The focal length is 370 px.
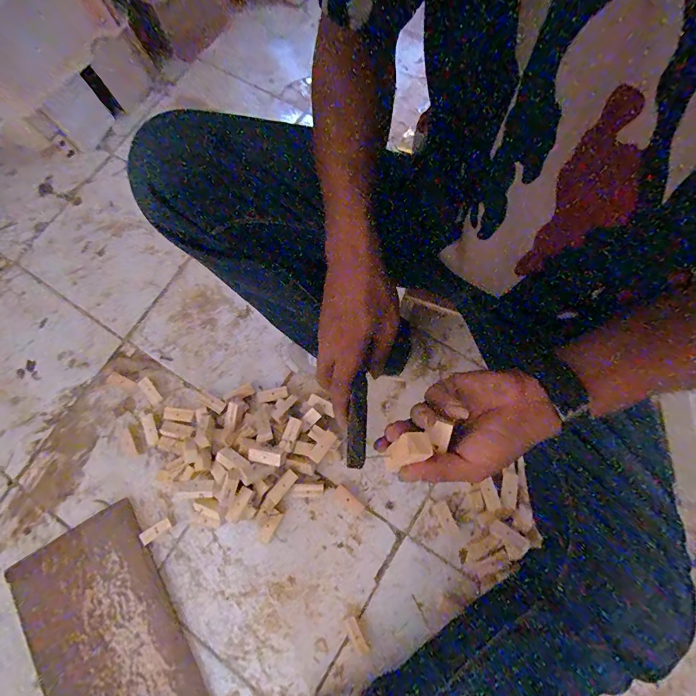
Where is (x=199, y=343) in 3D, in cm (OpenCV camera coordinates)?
(-27.4, -0.9, 68.1)

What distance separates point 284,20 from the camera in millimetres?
899

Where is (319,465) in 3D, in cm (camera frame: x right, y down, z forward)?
(-4.5, 18.9, 59.4)

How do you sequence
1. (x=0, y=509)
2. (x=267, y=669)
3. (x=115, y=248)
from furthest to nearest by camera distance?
1. (x=115, y=248)
2. (x=0, y=509)
3. (x=267, y=669)

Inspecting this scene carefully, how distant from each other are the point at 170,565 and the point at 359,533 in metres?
0.302

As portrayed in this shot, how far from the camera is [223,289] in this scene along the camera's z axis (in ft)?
2.337

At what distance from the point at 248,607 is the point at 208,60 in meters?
1.088

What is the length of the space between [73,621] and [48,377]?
0.397 meters

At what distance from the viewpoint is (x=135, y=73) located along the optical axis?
0.789 metres

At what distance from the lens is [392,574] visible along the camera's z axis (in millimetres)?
566

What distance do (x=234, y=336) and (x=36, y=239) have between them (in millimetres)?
467

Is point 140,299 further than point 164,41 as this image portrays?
No

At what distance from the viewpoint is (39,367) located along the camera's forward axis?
2.202 feet

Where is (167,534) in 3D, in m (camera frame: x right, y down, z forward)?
(-0.290, 0.299, 0.592)

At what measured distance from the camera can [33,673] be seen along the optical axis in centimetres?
54.0

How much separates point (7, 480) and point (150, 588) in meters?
0.312

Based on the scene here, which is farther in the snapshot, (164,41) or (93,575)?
(164,41)

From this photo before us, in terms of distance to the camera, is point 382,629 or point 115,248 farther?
point 115,248

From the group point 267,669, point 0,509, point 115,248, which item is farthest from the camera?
point 115,248

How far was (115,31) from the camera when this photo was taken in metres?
0.696

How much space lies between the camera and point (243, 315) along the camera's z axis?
27.49 inches

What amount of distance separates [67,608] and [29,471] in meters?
0.227

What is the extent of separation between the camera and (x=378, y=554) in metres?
0.573
